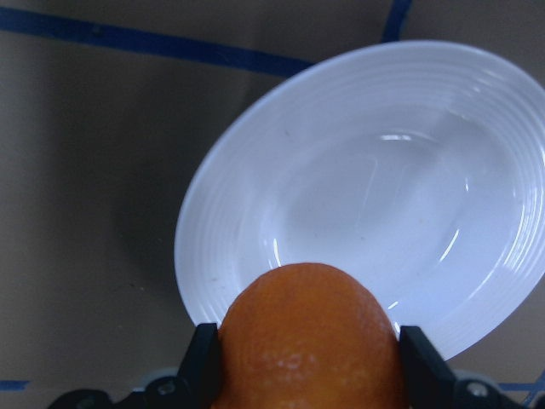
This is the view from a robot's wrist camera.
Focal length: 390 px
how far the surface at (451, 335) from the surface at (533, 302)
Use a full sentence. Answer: distance from the surface at (451, 335) to the surface at (533, 302) is roughly 8.9 centimeters
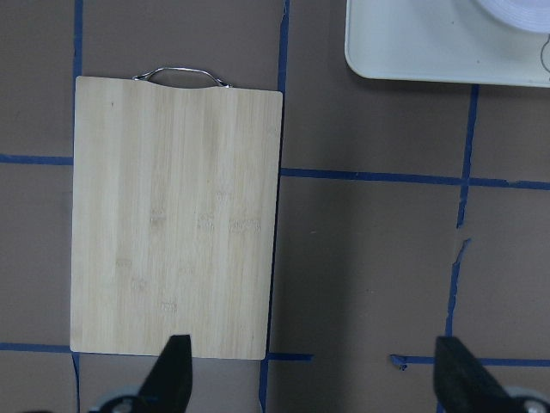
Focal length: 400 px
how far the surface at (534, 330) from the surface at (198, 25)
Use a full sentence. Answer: distance from the surface at (534, 330) to the surface at (198, 25) is roughly 58.0 centimeters
